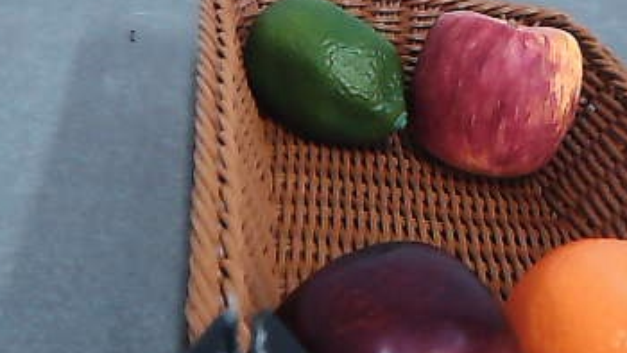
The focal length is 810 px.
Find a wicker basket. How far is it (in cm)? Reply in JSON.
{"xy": [283, 205], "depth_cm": 33.3}
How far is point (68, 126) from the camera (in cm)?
37.7
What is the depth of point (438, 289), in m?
0.213
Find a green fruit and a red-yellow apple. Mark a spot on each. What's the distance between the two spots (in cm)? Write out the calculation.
Green fruit: at (323, 70), depth ≈ 35.0 cm
Red-yellow apple: at (498, 81), depth ≈ 33.4 cm
Offset across the image ≈ 7.1 cm
Depth offset = 35.0 − 33.4 = 1.6 cm
Total distance = √(offset across the image² + depth offset²) = √(7.1² + 1.6²) = 7.3 cm
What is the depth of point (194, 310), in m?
0.205
